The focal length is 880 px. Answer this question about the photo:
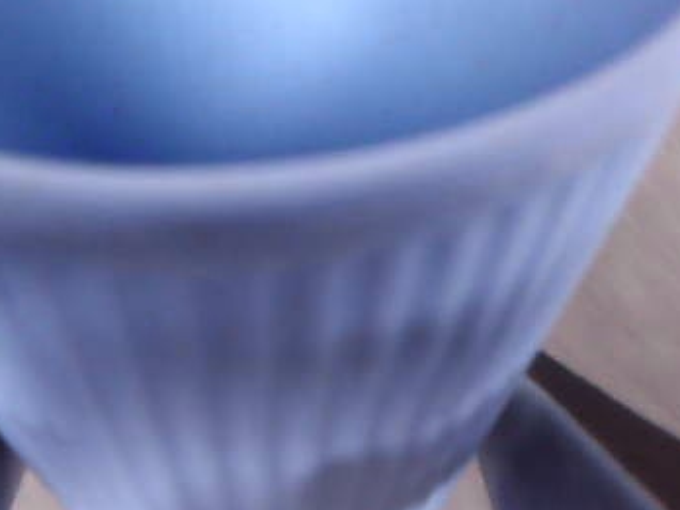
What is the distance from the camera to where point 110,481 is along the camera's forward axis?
0.09 metres

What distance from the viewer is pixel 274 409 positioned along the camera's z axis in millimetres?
69

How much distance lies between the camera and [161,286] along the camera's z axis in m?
0.05

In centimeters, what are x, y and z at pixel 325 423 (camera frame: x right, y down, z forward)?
(-0.1, 1.4, 7.4)

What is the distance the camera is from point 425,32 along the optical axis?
114mm

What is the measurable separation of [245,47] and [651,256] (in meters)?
0.16

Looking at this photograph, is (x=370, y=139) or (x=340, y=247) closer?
(x=340, y=247)

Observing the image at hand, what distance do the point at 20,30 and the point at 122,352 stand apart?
0.199ft

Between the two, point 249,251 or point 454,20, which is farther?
point 454,20

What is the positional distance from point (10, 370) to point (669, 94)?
0.05 m

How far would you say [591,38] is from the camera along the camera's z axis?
9.0 centimetres

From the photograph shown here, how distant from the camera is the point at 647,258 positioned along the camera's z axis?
24.6cm

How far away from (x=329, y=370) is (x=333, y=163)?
21 mm

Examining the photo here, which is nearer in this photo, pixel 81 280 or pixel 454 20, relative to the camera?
pixel 81 280

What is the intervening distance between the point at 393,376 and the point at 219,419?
0.55 inches

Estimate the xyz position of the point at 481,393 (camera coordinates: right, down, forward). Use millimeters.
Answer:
(13, 12, 84)

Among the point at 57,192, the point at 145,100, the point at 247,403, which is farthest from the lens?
the point at 145,100

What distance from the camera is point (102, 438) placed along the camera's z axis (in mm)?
76

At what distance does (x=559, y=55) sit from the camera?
0.314 ft

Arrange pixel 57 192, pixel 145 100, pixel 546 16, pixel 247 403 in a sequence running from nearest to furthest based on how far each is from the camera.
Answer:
pixel 57 192 → pixel 247 403 → pixel 546 16 → pixel 145 100

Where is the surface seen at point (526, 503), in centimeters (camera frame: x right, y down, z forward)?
(2.2, 2.9, 11.2)

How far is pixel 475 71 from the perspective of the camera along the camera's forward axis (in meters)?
0.11
